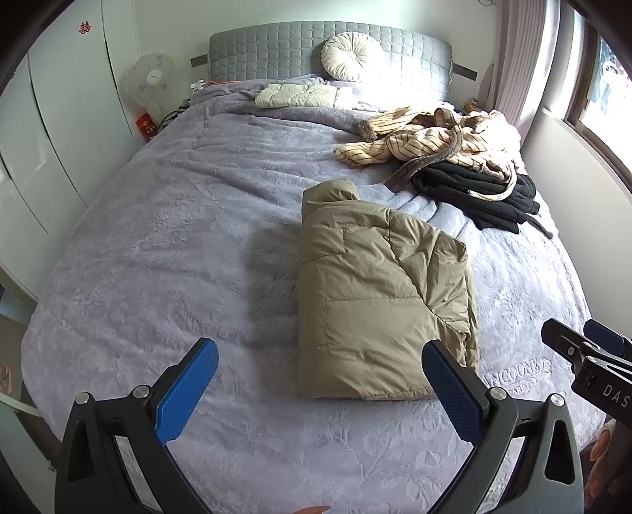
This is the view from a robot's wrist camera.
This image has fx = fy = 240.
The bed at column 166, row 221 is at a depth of 56.4cm.
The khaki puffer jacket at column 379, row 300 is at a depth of 33.6cm.
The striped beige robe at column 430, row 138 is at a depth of 55.6cm.
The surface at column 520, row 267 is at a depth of 48.7cm.
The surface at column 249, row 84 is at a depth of 112.7cm.
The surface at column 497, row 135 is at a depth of 50.2cm.
